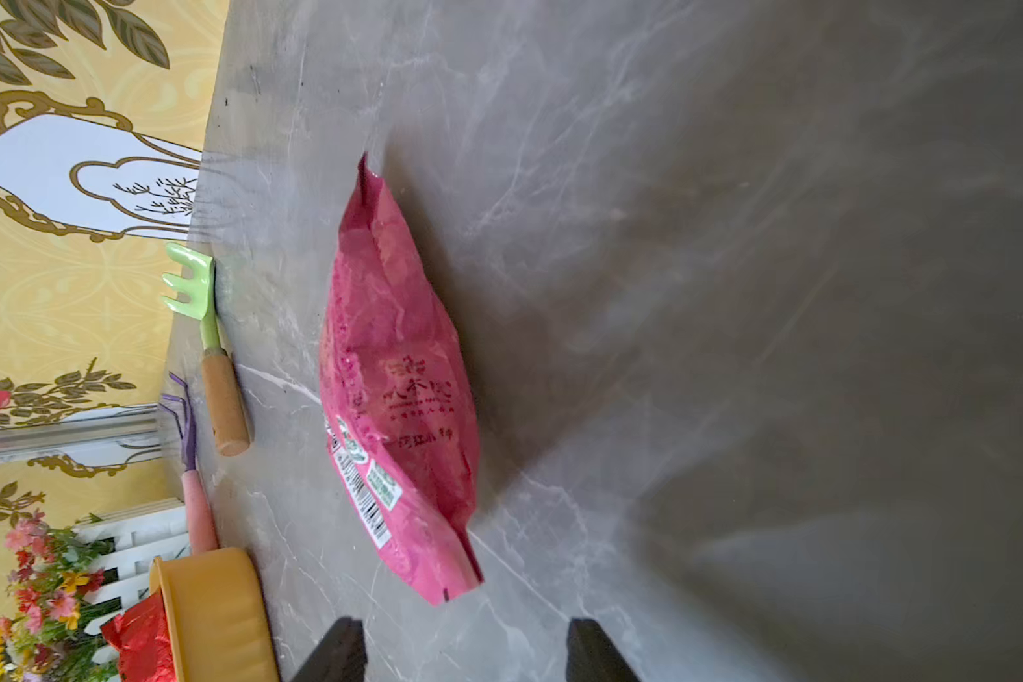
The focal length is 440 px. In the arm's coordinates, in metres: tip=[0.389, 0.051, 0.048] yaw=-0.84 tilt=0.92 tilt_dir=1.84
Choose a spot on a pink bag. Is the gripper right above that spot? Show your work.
Pink bag: at (398, 401)
Where the gripper would land: (575, 576)
Gap right in the picture ≈ -0.027 m
Gap up in the picture ≈ 0.047 m
Picture right, in the arm's axes = (cos(yaw), sin(yaw)) = (cos(-0.84), sin(-0.84)) = (0.667, -0.745)
Picture up, in the arm's axes = (-sin(yaw), cos(yaw)) = (0.745, 0.667)
Move = gap right * picture right + gap up * picture up = -0.027 * (0.667, -0.745) + 0.047 * (0.745, 0.667) = (0.017, 0.051) m
Goal = tip + move = (0.389, 0.051) + (0.017, 0.051) = (0.406, 0.102) m
Distance to move = sqrt(0.017^2 + 0.051^2) = 0.054 m
Lined up (within 0.02 m)? 0.054 >= 0.02, so no
